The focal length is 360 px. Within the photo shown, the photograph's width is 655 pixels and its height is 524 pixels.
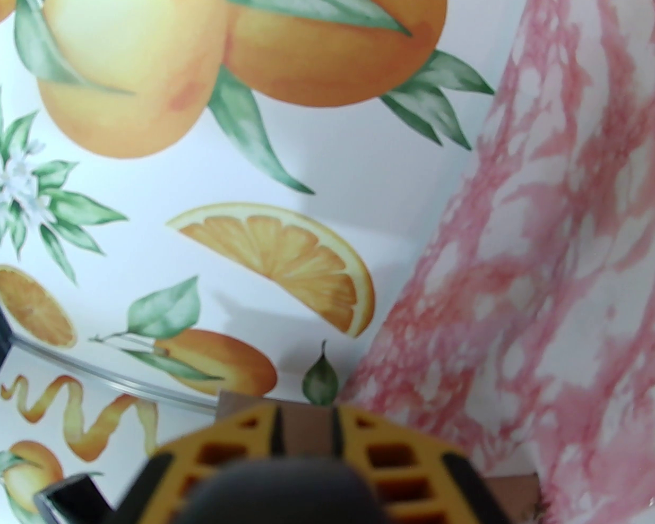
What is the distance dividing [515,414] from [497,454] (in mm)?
39

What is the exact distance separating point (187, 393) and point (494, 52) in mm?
936

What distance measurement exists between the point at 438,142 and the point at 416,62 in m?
0.102

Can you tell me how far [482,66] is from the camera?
1.067 ft

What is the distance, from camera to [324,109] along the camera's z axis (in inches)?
14.54

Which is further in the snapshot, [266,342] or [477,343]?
[266,342]

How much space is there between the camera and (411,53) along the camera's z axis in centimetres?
32.4

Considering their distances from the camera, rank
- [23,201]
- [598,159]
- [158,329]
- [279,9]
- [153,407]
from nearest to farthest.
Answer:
1. [598,159]
2. [279,9]
3. [23,201]
4. [158,329]
5. [153,407]

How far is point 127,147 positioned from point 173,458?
1.464 ft

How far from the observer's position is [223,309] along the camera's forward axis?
1.926 ft

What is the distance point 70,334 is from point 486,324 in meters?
0.868

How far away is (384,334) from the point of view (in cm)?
54.5

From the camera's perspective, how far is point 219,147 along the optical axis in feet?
1.304

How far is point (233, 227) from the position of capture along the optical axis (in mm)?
475

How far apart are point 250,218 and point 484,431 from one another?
1.249ft

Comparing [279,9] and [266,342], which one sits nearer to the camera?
[279,9]

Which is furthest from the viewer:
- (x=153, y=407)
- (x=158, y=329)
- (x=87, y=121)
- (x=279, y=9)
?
(x=153, y=407)

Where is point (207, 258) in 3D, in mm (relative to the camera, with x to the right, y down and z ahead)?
(-179, -4, 512)

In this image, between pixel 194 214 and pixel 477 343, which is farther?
pixel 194 214

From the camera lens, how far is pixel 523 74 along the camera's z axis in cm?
27.5

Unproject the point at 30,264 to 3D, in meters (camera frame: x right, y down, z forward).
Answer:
(-0.616, 0.014, 0.529)

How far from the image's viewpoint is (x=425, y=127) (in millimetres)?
381

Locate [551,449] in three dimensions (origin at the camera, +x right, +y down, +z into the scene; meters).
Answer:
(0.156, 0.131, 0.174)
